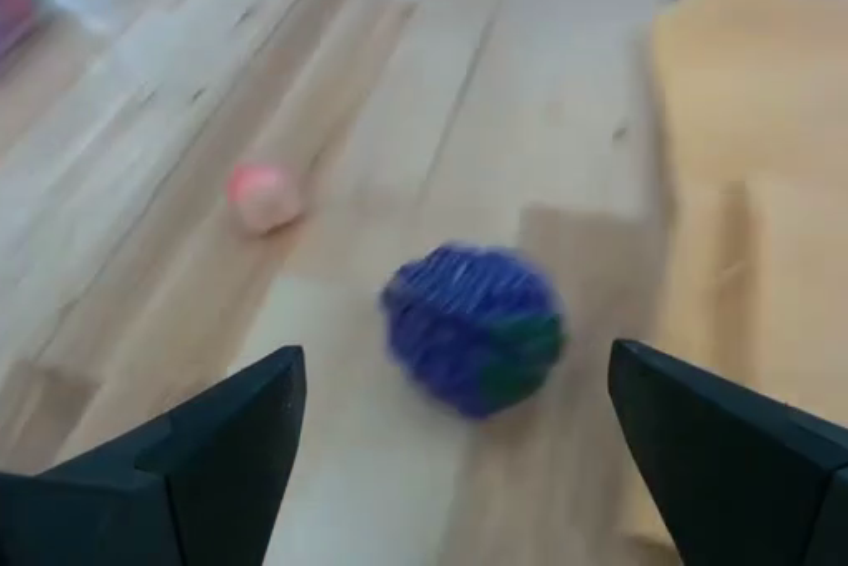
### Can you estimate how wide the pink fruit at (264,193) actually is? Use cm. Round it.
3

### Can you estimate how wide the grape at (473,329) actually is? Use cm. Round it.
5

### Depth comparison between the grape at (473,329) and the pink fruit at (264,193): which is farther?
pink fruit

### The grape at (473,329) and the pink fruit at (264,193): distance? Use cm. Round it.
11

